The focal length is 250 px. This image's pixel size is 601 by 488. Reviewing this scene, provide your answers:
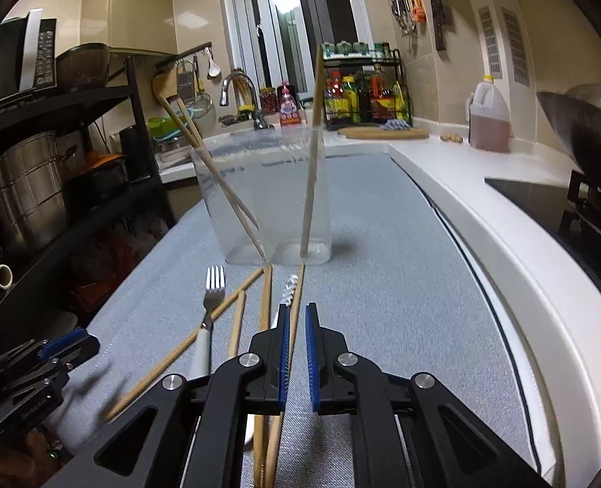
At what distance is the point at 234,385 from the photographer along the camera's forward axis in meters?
0.062

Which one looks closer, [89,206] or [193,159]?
[193,159]

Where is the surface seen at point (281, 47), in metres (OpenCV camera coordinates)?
(-0.101, -1.114, 1.080)

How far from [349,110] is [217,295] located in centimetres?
105.3

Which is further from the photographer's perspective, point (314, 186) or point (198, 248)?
point (198, 248)

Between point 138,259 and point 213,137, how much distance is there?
83.3 centimetres

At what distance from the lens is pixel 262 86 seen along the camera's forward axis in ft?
4.033

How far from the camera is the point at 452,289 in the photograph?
0.216 meters

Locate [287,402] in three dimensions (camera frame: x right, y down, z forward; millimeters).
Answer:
(-9, 113, 151)

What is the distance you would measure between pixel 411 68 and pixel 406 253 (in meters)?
1.015

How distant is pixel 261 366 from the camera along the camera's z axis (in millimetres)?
72

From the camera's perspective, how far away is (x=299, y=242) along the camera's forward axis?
28.8 cm

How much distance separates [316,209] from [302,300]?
0.319 ft

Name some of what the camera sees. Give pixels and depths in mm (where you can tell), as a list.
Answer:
- striped handle (288, 292): 251 mm
- clear plastic holder (267, 205)
- spice rack (361, 92): 998 mm
- white-handled fork (211, 307): 247 mm

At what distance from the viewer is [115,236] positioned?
27.15 inches

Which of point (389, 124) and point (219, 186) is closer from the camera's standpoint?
point (219, 186)

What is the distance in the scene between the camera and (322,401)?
0.200 feet

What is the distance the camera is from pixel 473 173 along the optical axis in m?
0.370
